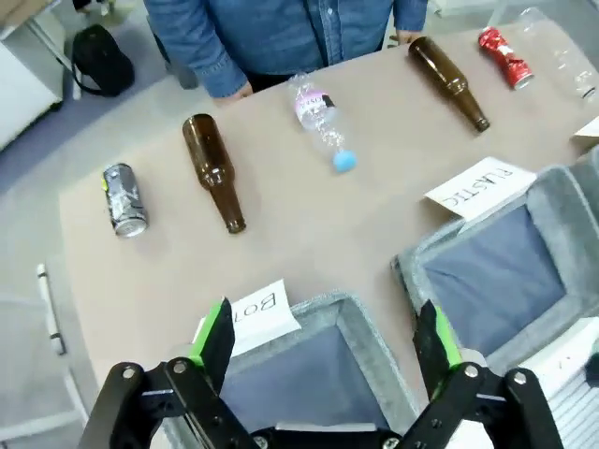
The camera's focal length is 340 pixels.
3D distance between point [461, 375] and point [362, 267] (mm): 368
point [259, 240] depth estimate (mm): 474
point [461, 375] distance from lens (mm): 87
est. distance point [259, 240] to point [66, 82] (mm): 2082
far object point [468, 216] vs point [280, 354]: point [280, 354]
